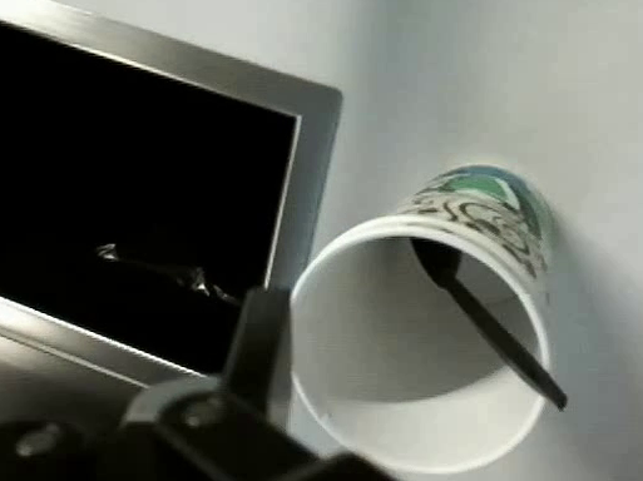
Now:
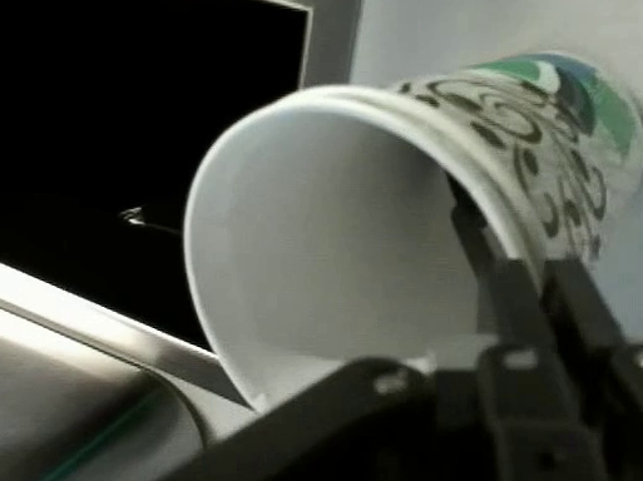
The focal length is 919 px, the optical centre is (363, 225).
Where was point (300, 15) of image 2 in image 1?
[290, 120]
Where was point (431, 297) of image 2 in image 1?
[405, 343]
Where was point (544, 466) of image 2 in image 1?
on the gripper
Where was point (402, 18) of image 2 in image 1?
[371, 127]
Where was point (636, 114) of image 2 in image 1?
[542, 207]
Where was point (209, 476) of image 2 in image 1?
on the gripper
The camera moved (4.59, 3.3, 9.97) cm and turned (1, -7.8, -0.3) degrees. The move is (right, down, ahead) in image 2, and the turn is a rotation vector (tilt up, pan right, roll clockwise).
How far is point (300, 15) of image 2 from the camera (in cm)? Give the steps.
Same point in image 1: (290, 120)
Lens distortion: small
Corrected for the turn = (290, 120) rotated by (-1, 7.8, 0.3) degrees = (416, 136)
Shift in y = 136 - 15 = 121 px
Pixels from centre = 136 - 225 = -89 px
Depth = (focal length × move down - pixels from centre × move ahead) / shift = (919 × 3.3 - (-89) × 9.97) / 121 = (3032.7 - (-887.33)) / 121 = 3920.03 / 121 = 32.4 cm
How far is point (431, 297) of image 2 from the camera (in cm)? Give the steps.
Same point in image 1: (405, 343)
Lens distortion: small
Corrected for the turn = (405, 343) rotated by (-1, 7.8, 0.3) degrees = (532, 362)
Shift in x = 532 - 431 = 101 px
Pixels from centre = 532 - 363 = 169 px
Depth = (focal length × move right - pixels from centre × move ahead) / shift = (919 × 4.59 - 169 × 9.97) / 101 = (4218.21 - 1684.93) / 101 = 2533.28 / 101 = 25.1 cm
